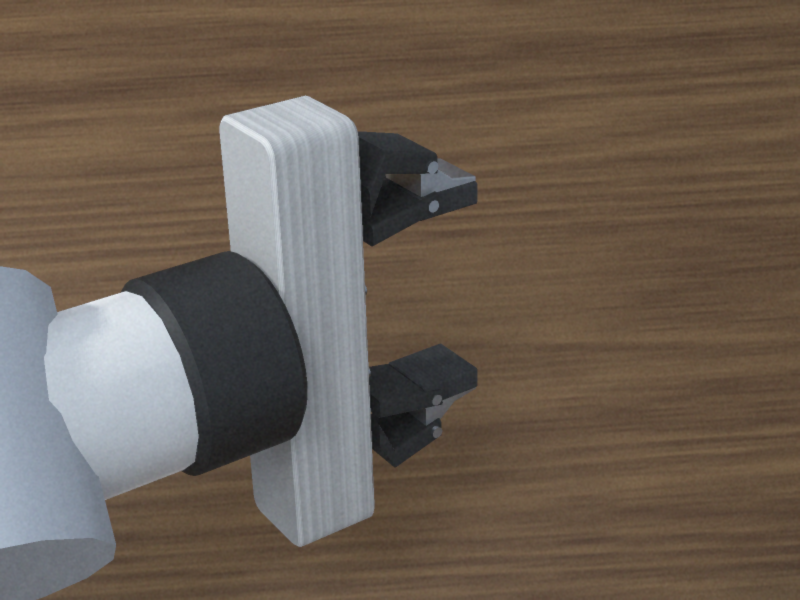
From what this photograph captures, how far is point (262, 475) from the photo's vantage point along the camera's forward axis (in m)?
0.526

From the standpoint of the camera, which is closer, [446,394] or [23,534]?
[23,534]

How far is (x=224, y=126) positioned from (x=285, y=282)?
0.185 ft

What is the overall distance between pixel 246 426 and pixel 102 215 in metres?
0.300

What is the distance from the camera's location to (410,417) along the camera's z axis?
0.545 metres

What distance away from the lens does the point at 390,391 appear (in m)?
0.525

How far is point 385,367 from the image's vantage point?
1.787ft

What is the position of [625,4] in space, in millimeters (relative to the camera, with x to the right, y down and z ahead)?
(127, -167, 778)

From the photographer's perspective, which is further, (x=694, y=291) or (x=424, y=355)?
(x=694, y=291)

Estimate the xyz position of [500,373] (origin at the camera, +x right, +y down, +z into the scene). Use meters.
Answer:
(0.051, 0.037, 0.698)

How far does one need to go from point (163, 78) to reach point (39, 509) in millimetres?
399

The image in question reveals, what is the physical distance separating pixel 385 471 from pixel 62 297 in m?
0.189

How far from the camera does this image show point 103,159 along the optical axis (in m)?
0.735

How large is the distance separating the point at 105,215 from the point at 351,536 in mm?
213

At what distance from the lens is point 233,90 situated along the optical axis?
752 mm

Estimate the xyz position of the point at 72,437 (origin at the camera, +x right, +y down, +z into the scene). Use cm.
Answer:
(-10.1, 4.2, 42.4)

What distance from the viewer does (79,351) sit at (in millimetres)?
433

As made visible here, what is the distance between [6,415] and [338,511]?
0.501ft

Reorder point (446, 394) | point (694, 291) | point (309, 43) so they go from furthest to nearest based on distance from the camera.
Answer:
point (309, 43), point (694, 291), point (446, 394)

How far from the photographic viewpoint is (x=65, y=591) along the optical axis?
0.653 m

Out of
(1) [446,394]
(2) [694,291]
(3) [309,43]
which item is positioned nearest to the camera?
(1) [446,394]

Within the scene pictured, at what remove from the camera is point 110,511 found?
0.668m
